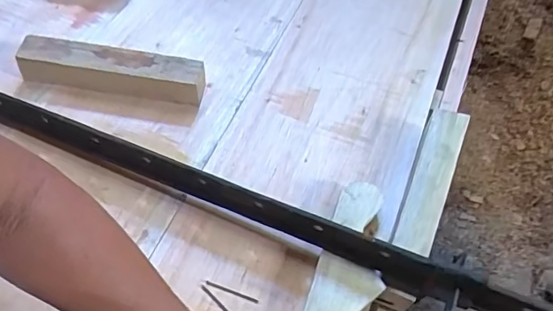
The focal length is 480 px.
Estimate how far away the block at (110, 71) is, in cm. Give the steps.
Opposite edges: (15, 55), (205, 84)
True size: about 27.9 cm
Size in pixels = sqrt((205 - 15)^2 + (84 - 55)^2) = 192 px
Distance from the camera = focal length * true size / size in pixels = 480 * 27.9 / 192 = 69.8 cm
